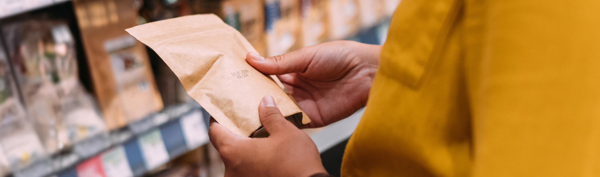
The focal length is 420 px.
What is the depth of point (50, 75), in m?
0.625
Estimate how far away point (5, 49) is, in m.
0.580
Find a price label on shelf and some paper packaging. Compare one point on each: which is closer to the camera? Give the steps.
Price label on shelf: pixel (153, 149), depth: about 67.6 cm
Paper packaging: pixel (216, 69), depth: about 43.7 cm
Depths: 43.7 < 67.6
Answer: paper packaging
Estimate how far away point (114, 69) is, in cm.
65.7
